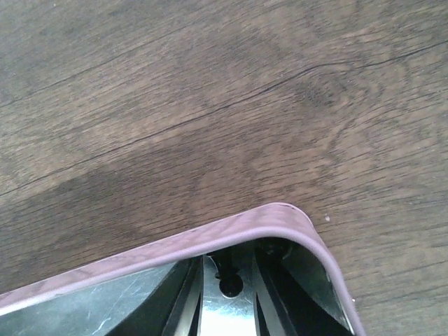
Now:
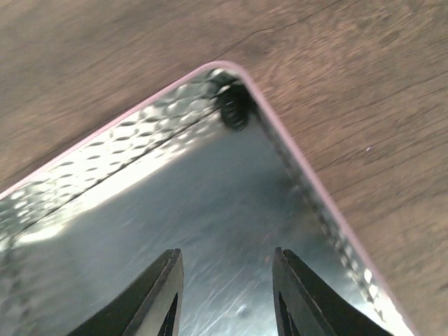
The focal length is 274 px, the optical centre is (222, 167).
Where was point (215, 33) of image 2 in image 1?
[255, 56]
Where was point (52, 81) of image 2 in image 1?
[21, 89]
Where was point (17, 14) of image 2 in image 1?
out of view
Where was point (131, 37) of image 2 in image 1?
[132, 42]
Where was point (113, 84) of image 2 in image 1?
[101, 109]
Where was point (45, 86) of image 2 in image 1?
[11, 94]
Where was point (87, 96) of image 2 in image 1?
[64, 120]
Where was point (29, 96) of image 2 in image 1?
out of view
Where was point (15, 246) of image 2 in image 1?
out of view
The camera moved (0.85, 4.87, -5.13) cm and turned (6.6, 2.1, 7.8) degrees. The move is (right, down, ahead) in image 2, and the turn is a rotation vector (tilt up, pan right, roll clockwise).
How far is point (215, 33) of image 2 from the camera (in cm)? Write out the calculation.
Same point in image 1: (255, 56)
Lens distortion: small
Corrected for the turn = (255, 56) rotated by (-6.6, -2.1, -7.8) degrees = (231, 89)
Parallax in y = 89 − 33 = 56 px
Pixels from centre = 89 − 167 = -78 px
Depth = (focal length × move down − pixels from centre × move ahead) / parallax = (274 × 4.87 − (-78) × (-5.13)) / 56 = (1334.38 − 400.14) / 56 = 934.24 / 56 = 16.7 cm
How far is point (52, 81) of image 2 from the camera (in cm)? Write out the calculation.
Same point in image 1: (21, 89)
Lens distortion: small
Corrected for the turn = (21, 89) rotated by (-6.6, -2.1, -7.8) degrees = (3, 149)
Parallax in y = 149 − 81 = 68 px
Pixels from centre = 149 − 167 = -18 px
Depth = (focal length × move down − pixels from centre × move ahead) / parallax = (274 × 4.87 − (-18) × (-5.13)) / 68 = (1334.38 − 92.34) / 68 = 1242.04 / 68 = 18.3 cm
